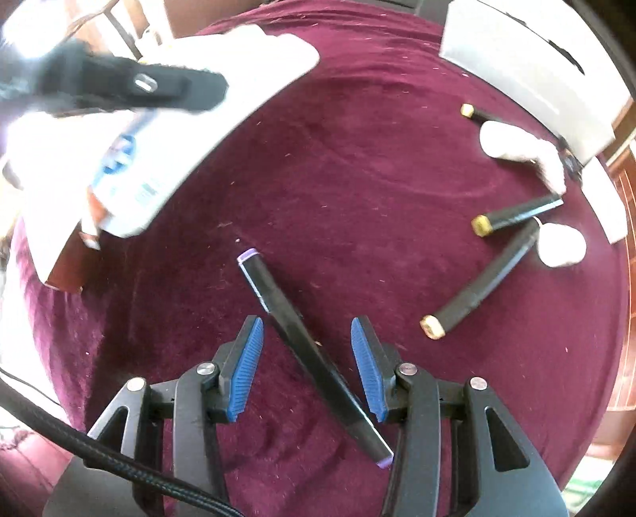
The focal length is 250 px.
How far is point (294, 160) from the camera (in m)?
0.156
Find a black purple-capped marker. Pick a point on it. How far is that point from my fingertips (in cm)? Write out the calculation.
Where the fingertips would meet: at (310, 329), depth ≈ 12.9 cm
Black purple-capped marker: at (310, 350), depth ≈ 11.0 cm
Forward = object depth - fingertip depth = 11.0 - 12.9 = -1.9 cm
Right of the fingertips ≈ 0.0 cm
Down from the fingertips ≈ 0.5 cm
Distance = √(forward² + right² + down²) = √((-1.9)² + 0.0² + 0.5²) = 2.0 cm
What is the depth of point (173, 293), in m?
0.132
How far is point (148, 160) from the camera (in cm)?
7.3
